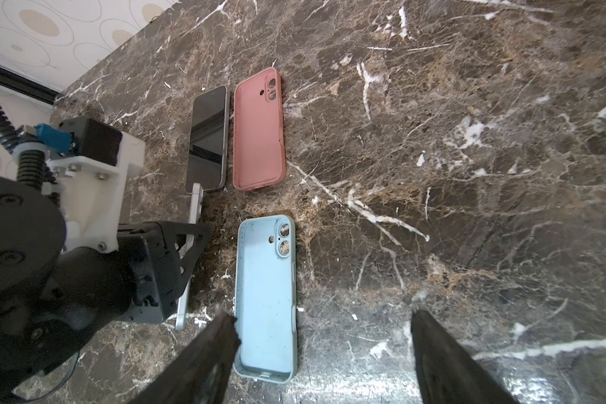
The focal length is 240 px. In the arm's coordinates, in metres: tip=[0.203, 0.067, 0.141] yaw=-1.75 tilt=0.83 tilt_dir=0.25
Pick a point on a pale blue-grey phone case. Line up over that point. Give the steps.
Pale blue-grey phone case: at (264, 271)
Where the gripper would land: (385, 289)
Error right in the picture ≈ -0.131 m
Error up in the picture ≈ 0.011 m
Picture right, in the arm's axes = (cos(yaw), sin(yaw)) = (cos(-1.75), sin(-1.75)) = (-0.178, -0.984)
Picture up, in the arm's axes = (-sin(yaw), cos(yaw)) = (0.984, -0.178)
Move = error right × picture right + error up × picture up = -0.131 × (-0.178, -0.984) + 0.011 × (0.984, -0.178) = (0.034, 0.127) m
Target = tip + move = (0.203, 0.067) + (0.034, 0.127) = (0.237, 0.194) m
Length of the move = √(0.034² + 0.127²) = 0.131 m
Lined up to begin with (within 0.02 m)? 0.131 ≥ 0.02, so no
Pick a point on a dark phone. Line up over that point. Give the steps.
Dark phone: at (207, 151)
Where the gripper would land: (385, 289)
Error right in the picture ≈ -0.236 m
Error up in the picture ≈ 0.158 m
Picture right, in the arm's axes = (cos(yaw), sin(yaw)) = (cos(-1.75), sin(-1.75)) = (-0.178, -0.984)
Picture up, in the arm's axes = (-sin(yaw), cos(yaw)) = (0.984, -0.178)
Move = error right × picture right + error up × picture up = -0.236 × (-0.178, -0.984) + 0.158 × (0.984, -0.178) = (0.197, 0.204) m
Target = tip + move = (0.203, 0.067) + (0.197, 0.204) = (0.400, 0.271) m
Length of the move = √(0.197² + 0.204²) = 0.284 m
Lined up to begin with (within 0.02 m)? 0.284 ≥ 0.02, so no
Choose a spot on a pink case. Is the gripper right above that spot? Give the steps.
Pink case: at (257, 138)
Where the gripper would land: (385, 289)
Error right in the picture ≈ -0.153 m
Error up in the picture ≈ 0.164 m
Picture right, in the arm's axes = (cos(yaw), sin(yaw)) = (cos(-1.75), sin(-1.75)) = (-0.178, -0.984)
Picture up, in the arm's axes = (-sin(yaw), cos(yaw)) = (0.984, -0.178)
Move = error right × picture right + error up × picture up = -0.153 × (-0.178, -0.984) + 0.164 × (0.984, -0.178) = (0.189, 0.121) m
Target = tip + move = (0.203, 0.067) + (0.189, 0.121) = (0.392, 0.188) m
Length of the move = √(0.189² + 0.121²) = 0.224 m
Lined up (within 0.02 m)? 0.224 ≥ 0.02, so no
